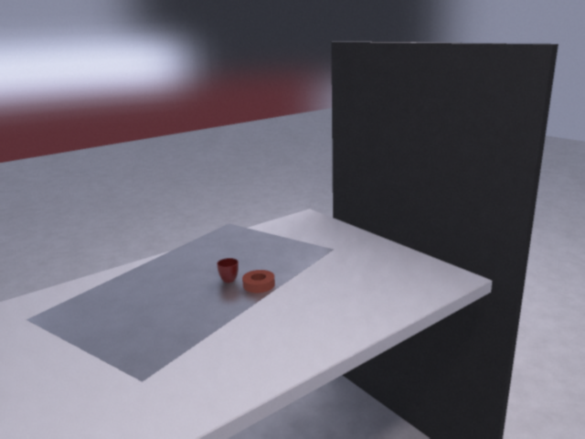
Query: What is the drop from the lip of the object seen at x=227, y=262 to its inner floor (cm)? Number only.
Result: 3.8
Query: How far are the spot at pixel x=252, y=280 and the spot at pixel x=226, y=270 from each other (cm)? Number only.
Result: 6.1
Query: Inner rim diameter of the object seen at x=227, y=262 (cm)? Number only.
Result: 4.2
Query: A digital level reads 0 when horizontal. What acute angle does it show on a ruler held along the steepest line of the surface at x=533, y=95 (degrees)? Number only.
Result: 90
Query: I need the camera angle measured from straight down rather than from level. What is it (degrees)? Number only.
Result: 69
